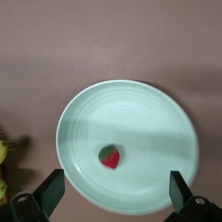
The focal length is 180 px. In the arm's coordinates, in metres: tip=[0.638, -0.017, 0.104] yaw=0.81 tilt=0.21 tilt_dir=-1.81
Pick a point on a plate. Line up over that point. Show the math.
Plate: pixel (141, 116)
Going straight down, the gripper lands at: (133, 143)
Error right in the picture ≈ 0.012 m
Error up in the picture ≈ 0.040 m
Picture right, in the arm's axes = (cos(yaw), sin(yaw)) = (cos(0.81), sin(0.81)) = (0.689, 0.724)
Picture up, in the arm's axes = (-sin(yaw), cos(yaw)) = (-0.724, 0.689)
Move = error right * picture right + error up * picture up = 0.012 * (0.689, 0.724) + 0.040 * (-0.724, 0.689) = (-0.021, 0.036) m
Target = tip + move = (0.638, -0.017) + (-0.021, 0.036) = (0.617, 0.019) m
Distance to move = sqrt((-0.021)^2 + 0.036^2) = 0.042 m
Lined up before the move (within 0.02 m)? 0.042 >= 0.02, so no
